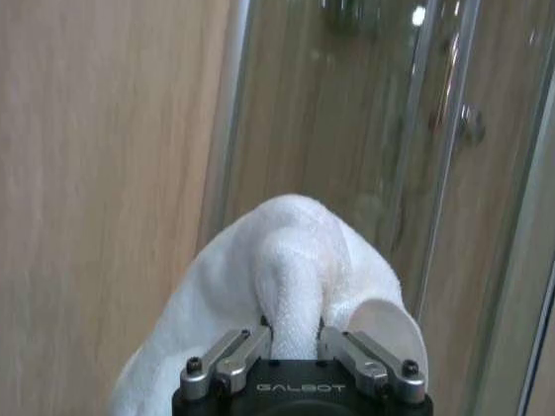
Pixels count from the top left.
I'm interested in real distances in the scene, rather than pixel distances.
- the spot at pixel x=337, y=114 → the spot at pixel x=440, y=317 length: 84cm.
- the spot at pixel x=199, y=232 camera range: 70cm.
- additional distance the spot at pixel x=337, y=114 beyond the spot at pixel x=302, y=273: 48cm.
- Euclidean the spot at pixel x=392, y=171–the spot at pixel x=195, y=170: 38cm.
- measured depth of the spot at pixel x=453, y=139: 58cm.
